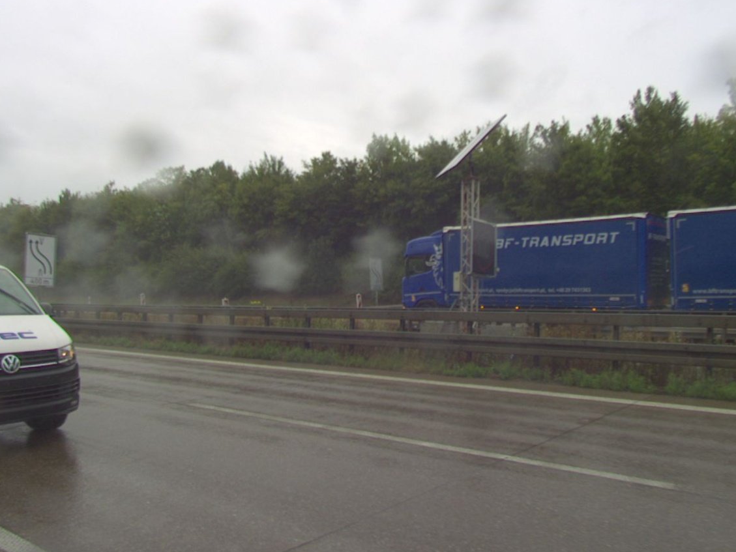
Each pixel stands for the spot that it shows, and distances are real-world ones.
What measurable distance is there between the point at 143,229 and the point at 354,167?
26.2 meters

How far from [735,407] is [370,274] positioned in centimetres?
3245

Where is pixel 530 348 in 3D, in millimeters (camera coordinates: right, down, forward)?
(2723, 1178, 11007)

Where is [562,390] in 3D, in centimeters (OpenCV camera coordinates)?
(288, 166, 976)

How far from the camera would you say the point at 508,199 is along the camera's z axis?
4159 cm

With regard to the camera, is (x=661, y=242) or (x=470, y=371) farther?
(x=661, y=242)

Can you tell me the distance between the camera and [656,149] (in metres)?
36.9

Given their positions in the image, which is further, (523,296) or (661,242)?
(523,296)

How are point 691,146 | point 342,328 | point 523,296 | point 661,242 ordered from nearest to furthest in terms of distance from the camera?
point 342,328, point 661,242, point 523,296, point 691,146

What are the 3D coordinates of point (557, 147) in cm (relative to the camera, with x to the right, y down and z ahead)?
(1078, -713, 3784)

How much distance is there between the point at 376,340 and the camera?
42.9 feet

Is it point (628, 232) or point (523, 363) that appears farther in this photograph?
point (628, 232)

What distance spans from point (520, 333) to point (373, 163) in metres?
35.8

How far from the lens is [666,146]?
37639 mm

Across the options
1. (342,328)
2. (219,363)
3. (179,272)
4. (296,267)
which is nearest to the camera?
(219,363)

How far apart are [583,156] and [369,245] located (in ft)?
53.5

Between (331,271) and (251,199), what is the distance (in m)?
12.3

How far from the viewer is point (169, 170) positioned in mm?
66551

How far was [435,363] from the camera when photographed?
1202 cm

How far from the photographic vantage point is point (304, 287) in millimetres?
47525

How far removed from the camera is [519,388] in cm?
998

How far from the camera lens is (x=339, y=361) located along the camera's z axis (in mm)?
13224

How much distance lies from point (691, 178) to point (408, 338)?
29.3 meters
